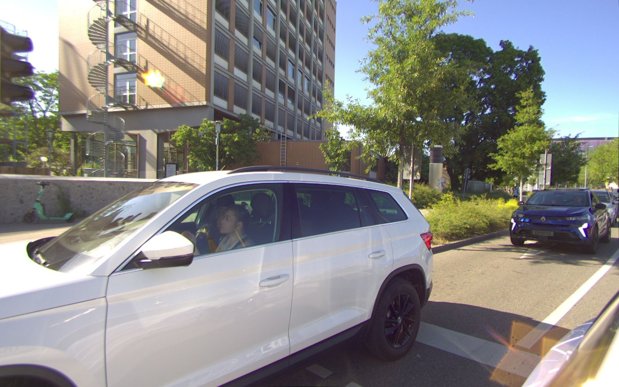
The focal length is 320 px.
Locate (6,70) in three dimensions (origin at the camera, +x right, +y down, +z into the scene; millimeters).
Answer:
(-3261, -1258, 3495)

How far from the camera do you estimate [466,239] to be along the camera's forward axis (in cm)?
904

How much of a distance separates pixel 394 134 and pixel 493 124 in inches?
1194

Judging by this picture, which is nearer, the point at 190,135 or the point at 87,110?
the point at 190,135

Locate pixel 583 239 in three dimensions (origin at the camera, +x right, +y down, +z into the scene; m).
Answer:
(6.57, 1.13, 7.55)

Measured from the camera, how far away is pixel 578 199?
9.18m

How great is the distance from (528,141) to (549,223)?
395 inches

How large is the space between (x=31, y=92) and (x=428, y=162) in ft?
87.0

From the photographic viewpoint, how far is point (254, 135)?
25501 mm

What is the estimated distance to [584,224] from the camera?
7.52 m

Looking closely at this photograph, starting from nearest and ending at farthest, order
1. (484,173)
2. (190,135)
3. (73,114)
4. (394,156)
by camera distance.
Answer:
(394,156) → (190,135) → (73,114) → (484,173)

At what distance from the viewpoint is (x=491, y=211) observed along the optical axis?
37.5ft

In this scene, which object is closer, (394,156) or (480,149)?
(394,156)

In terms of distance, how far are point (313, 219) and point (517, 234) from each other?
773 cm

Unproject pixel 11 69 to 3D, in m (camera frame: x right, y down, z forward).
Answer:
(-3.23, -1.27, 3.51)

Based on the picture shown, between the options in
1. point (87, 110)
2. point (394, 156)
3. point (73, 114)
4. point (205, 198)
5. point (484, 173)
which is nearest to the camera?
point (205, 198)

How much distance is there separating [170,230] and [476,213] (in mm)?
10730

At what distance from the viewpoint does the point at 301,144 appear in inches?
1137

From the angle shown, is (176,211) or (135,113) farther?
(135,113)

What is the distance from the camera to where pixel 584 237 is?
753 cm

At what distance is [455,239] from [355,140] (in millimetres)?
3970

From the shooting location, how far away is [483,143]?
108ft

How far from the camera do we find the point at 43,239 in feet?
8.28
